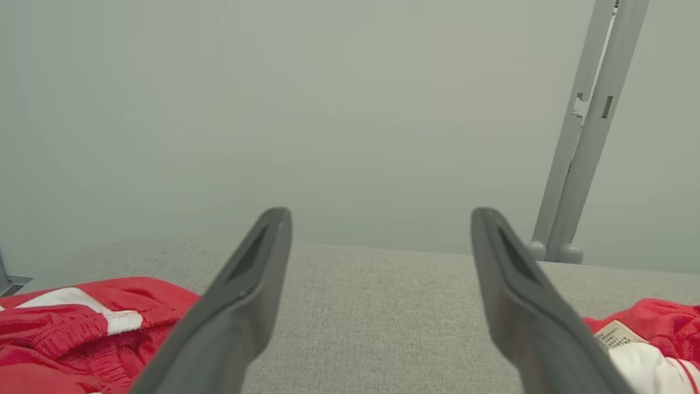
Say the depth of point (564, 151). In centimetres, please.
70.5 cm
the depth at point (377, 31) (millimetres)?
643 mm
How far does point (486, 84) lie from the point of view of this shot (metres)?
0.666 m
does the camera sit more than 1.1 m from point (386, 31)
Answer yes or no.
no
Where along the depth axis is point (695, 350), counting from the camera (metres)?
0.304 m
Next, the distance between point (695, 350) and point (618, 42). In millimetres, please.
493 mm
